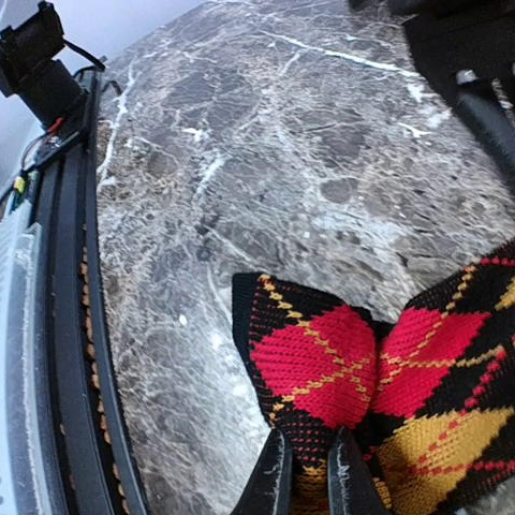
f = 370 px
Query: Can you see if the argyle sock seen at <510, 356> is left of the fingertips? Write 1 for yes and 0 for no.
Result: 0
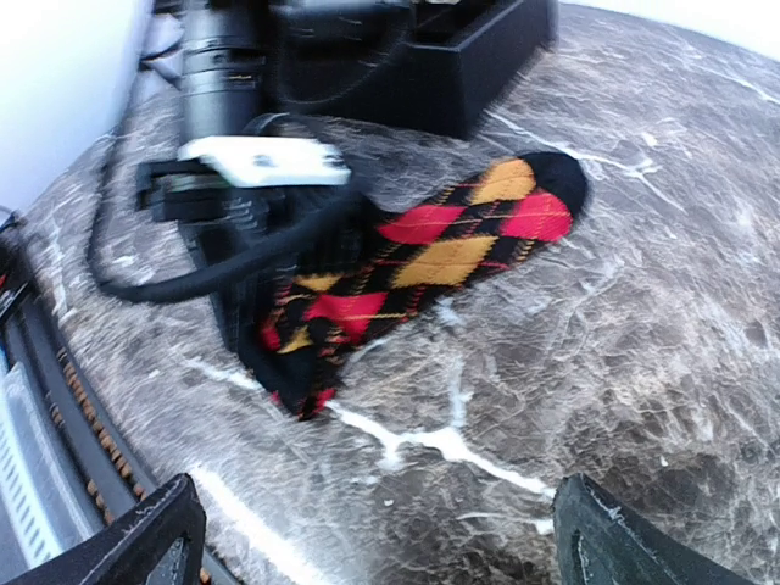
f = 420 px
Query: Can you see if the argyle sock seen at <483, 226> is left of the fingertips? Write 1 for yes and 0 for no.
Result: 0
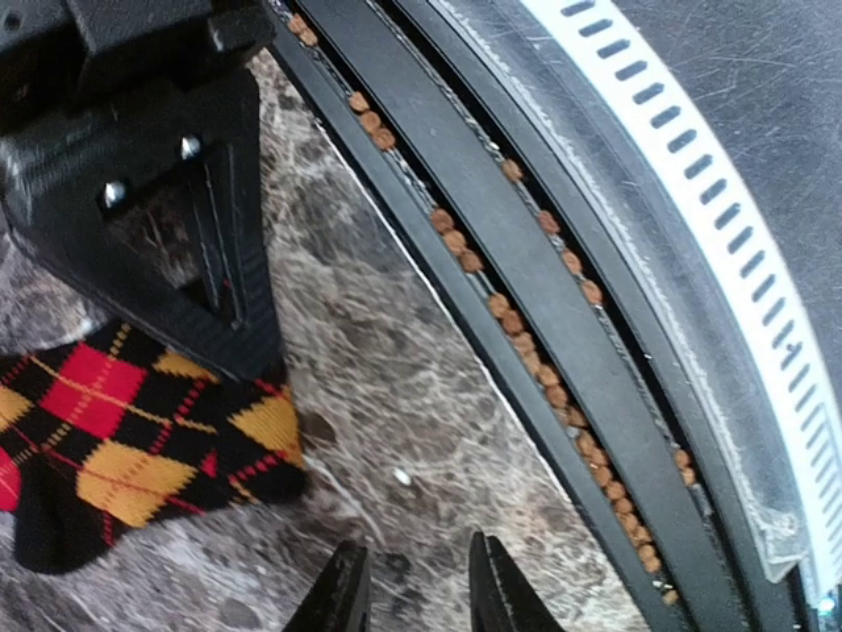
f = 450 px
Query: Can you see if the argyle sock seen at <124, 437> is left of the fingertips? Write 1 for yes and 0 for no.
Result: 1
